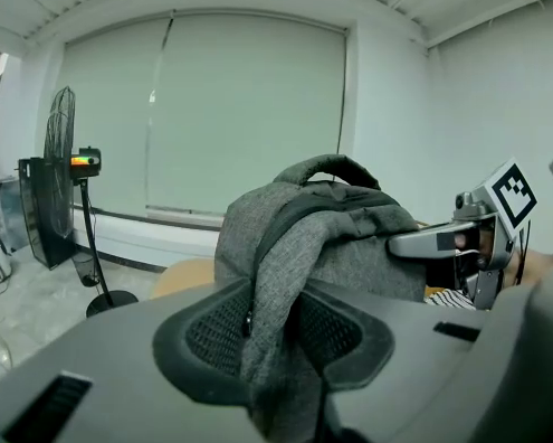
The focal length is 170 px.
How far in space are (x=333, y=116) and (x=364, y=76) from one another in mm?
551

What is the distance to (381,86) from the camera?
1.278 m

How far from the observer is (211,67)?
123.8 cm

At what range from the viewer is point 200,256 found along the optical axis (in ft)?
5.411

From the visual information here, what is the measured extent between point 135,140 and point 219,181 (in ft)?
3.566

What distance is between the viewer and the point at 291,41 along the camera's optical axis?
1.223 meters

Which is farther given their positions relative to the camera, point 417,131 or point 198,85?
point 417,131

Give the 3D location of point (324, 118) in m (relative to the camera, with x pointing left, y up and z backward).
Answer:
(-0.520, 1.083, -1.546)

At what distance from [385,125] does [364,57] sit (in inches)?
30.90

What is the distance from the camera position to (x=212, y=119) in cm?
142.4

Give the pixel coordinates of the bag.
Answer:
(277, 281)

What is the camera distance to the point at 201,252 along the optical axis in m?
1.634

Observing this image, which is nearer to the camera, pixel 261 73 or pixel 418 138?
pixel 261 73

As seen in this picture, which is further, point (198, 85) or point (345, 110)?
point (345, 110)

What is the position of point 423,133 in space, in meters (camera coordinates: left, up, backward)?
(-1.804, 0.993, -1.487)

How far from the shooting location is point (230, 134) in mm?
1497

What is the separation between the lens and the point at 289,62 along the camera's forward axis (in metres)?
1.308

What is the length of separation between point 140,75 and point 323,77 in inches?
82.02
